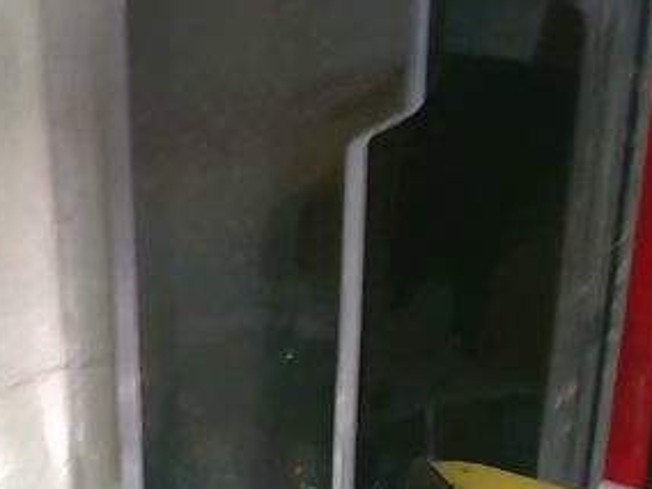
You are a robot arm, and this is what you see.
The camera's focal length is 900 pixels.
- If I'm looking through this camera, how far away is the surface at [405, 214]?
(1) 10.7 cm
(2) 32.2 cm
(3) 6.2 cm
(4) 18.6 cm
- (1) 10.7 cm
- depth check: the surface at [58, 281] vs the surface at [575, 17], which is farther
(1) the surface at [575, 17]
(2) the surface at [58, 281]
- (2) the surface at [58, 281]
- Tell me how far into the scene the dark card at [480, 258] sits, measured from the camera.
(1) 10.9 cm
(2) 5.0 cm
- (1) 10.9 cm
